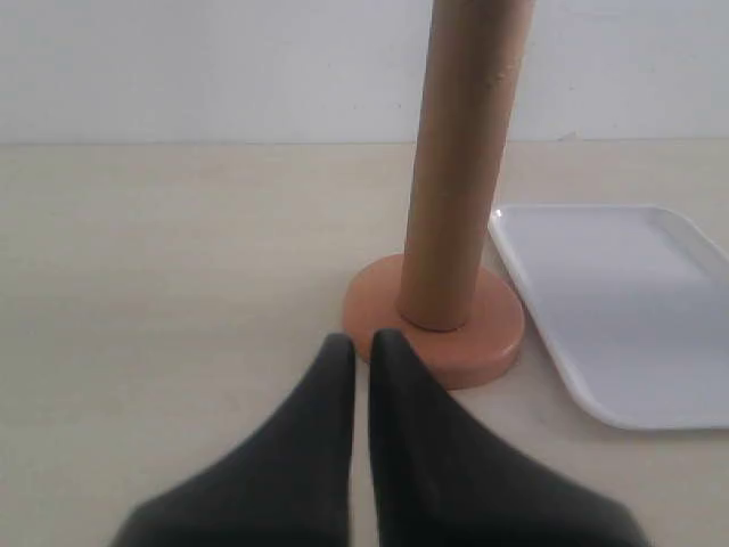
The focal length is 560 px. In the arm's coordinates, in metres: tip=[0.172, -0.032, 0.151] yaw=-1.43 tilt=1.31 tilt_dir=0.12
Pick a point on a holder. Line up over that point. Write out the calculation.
Holder: at (478, 343)
Where the gripper would land: below the picture
Offset right in the picture ~ 0.084 m
Offset up in the picture ~ 0.180 m
Picture right, in the arm's axes = (cos(yaw), sin(yaw)) = (cos(-1.43), sin(-1.43)) = (0.140, -0.990)
Picture up, in the arm's axes = (-sin(yaw), cos(yaw)) = (0.990, 0.140)
Move = offset right * picture right + offset up * picture up = 0.084 * (0.140, -0.990) + 0.180 * (0.990, 0.140) = (0.190, -0.058) m
Target = tip + move = (0.172, -0.032) + (0.190, -0.058) = (0.362, -0.090) m
Distance to move = sqrt(0.190**2 + (-0.058)**2) = 0.199 m
Lined up to begin with (within 0.02 m)? 0.199 >= 0.02, so no
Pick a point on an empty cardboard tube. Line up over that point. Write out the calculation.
Empty cardboard tube: at (456, 171)
Where the gripper would land: below the picture
Offset right in the picture ~ 0.051 m
Offset up in the picture ~ 0.191 m
Picture right, in the arm's axes = (cos(yaw), sin(yaw)) = (cos(-1.43), sin(-1.43)) = (0.140, -0.990)
Picture up, in the arm's axes = (-sin(yaw), cos(yaw)) = (0.990, 0.140)
Move = offset right * picture right + offset up * picture up = 0.051 * (0.140, -0.990) + 0.191 * (0.990, 0.140) = (0.196, -0.024) m
Target = tip + move = (0.172, -0.032) + (0.196, -0.024) = (0.368, -0.056) m
Distance to move = sqrt(0.196**2 + (-0.024)**2) = 0.197 m
Lined up to begin with (within 0.02 m)? 0.197 >= 0.02, so no
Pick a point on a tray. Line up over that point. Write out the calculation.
Tray: at (615, 296)
Where the gripper would land: below the picture
Offset right in the picture ~ 0.207 m
Offset up in the picture ~ 0.256 m
Picture right, in the arm's axes = (cos(yaw), sin(yaw)) = (cos(-1.43), sin(-1.43)) = (0.140, -0.990)
Picture up, in the arm's axes = (-sin(yaw), cos(yaw)) = (0.990, 0.140)
Move = offset right * picture right + offset up * picture up = 0.207 * (0.140, -0.990) + 0.256 * (0.990, 0.140) = (0.282, -0.169) m
Target = tip + move = (0.172, -0.032) + (0.282, -0.169) = (0.454, -0.201) m
Distance to move = sqrt(0.282**2 + (-0.169)**2) = 0.329 m
Lined up to begin with (within 0.02 m)? 0.329 >= 0.02, so no
